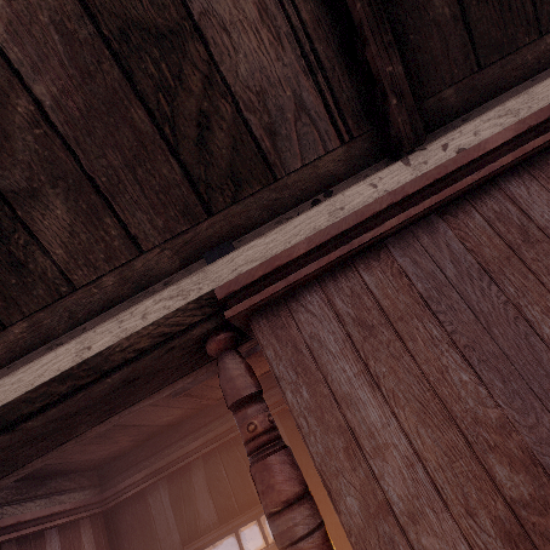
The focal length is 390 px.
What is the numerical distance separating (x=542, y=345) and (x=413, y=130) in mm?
1390

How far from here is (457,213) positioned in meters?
2.21

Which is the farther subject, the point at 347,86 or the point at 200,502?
the point at 200,502

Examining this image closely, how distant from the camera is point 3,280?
2.51 m

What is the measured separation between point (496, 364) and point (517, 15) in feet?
7.37

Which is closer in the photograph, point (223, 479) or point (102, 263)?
point (102, 263)

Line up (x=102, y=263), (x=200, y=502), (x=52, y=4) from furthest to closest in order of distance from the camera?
(x=200, y=502) > (x=102, y=263) > (x=52, y=4)

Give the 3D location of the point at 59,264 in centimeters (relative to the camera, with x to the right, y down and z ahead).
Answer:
(-133, -7, 252)

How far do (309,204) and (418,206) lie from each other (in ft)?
2.35

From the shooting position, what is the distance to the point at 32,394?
2385mm

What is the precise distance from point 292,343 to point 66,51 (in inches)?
79.9

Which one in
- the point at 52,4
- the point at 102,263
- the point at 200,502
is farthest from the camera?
the point at 200,502

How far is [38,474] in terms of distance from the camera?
5.14 metres

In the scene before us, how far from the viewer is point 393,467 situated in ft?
6.09

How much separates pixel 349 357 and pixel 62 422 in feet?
6.08

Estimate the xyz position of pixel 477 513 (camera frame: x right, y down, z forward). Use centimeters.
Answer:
(90, 104, 171)

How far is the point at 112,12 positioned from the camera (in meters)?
2.09

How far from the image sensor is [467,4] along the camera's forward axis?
229 cm

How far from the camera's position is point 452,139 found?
2.28 metres

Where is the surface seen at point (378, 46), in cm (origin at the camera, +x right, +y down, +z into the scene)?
(59, -130, 209)

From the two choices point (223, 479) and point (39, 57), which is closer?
point (39, 57)

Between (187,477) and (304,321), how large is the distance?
15.9 feet

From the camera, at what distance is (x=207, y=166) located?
2.43 m
